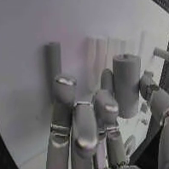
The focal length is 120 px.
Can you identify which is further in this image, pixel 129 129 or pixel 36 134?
pixel 129 129

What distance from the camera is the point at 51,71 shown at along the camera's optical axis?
11.9 centimetres

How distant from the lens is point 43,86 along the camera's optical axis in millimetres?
123

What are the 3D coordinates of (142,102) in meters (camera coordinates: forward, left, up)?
(0.253, -0.140, -0.035)

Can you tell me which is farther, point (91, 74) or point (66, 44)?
point (91, 74)

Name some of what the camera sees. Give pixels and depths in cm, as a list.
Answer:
- white board (37,8): 9.8 cm

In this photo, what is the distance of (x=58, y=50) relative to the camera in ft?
0.35

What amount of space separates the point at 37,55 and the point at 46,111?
0.05 meters

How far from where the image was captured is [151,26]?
0.19 meters

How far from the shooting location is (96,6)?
0.12 metres

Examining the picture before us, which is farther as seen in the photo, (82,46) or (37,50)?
(82,46)

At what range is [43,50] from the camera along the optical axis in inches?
4.42

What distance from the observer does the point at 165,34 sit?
0.760 ft

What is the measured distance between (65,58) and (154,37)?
195mm

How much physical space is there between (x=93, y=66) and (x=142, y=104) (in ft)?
0.58

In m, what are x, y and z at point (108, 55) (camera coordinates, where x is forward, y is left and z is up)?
(0.156, -0.033, 0.032)

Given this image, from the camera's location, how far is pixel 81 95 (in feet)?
0.50

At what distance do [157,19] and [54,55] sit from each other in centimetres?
21.5
